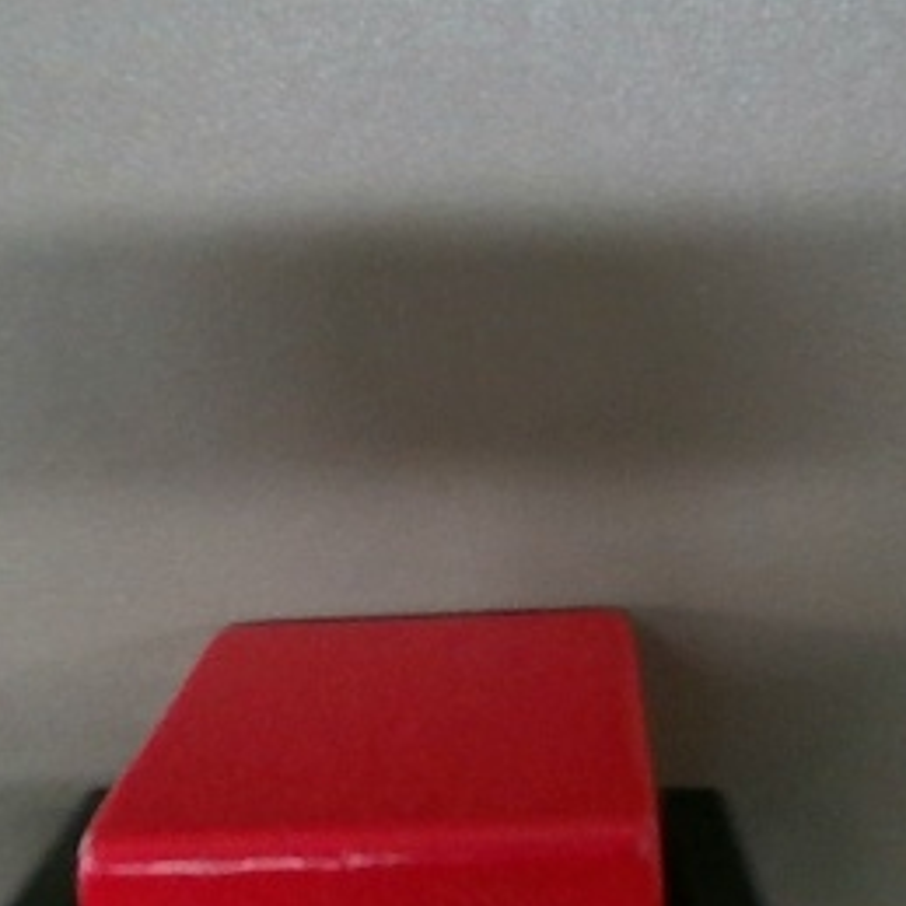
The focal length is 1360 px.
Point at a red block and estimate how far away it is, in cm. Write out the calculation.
Pixel: (372, 872)
Edges: (82, 888), (659, 888)
Size in the image = 659 - 82 = 577 px
True size ≈ 4.9 cm
Distance from the camera = focal length · true size / size in the image = 1360 · 4.9 / 577 = 11.5 cm
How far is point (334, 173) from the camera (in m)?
0.14
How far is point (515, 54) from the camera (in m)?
0.14
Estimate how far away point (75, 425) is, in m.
0.15
